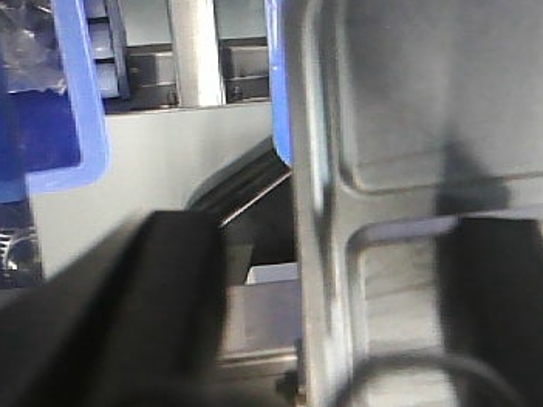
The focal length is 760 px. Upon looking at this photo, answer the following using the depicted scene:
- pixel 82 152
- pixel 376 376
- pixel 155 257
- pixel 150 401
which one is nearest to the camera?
pixel 150 401

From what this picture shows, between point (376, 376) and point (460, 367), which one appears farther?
point (376, 376)

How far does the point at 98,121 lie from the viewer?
55.1 cm

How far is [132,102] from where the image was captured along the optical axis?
676 millimetres

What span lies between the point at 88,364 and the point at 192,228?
0.030 metres

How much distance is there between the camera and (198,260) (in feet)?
0.348

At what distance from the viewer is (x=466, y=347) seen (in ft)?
0.314

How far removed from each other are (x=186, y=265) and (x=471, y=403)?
0.130 feet

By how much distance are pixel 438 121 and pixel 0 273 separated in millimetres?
85

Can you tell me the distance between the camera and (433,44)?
10.9 centimetres

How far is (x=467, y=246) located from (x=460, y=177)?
2.2 cm

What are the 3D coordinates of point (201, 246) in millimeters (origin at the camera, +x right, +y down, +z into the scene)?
(-10, 6, 109)

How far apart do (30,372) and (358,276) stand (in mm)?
63

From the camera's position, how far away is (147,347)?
90 mm

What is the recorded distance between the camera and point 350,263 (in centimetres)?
12.7

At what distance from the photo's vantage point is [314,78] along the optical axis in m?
0.109

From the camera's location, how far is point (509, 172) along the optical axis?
0.415ft

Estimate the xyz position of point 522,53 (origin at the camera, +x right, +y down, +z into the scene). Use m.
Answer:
(0.037, -0.022, 0.111)

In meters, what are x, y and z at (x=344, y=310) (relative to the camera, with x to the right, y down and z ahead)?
(0.012, 0.017, 0.129)

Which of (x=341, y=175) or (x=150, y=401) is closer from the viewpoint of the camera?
(x=150, y=401)

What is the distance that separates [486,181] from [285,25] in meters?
0.045

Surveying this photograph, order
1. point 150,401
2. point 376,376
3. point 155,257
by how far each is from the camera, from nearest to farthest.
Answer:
point 150,401 → point 155,257 → point 376,376

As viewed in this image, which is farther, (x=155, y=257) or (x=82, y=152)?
(x=82, y=152)
